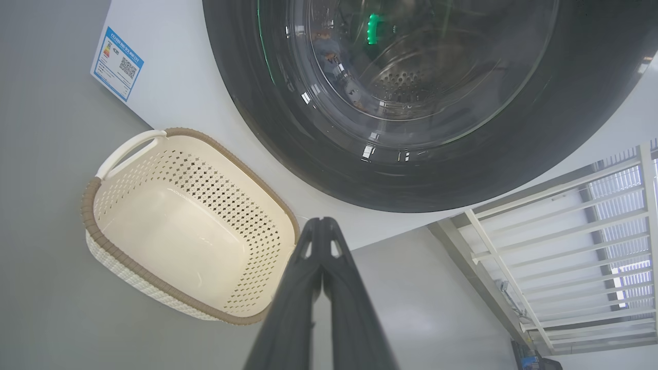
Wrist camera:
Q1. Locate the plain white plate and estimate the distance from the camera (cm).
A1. Not in frame.

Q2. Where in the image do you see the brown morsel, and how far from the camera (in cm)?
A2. Not in frame.

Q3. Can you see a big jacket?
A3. No.

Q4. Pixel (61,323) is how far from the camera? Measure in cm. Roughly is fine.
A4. 26

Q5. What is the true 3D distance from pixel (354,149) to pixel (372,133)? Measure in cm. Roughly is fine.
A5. 3

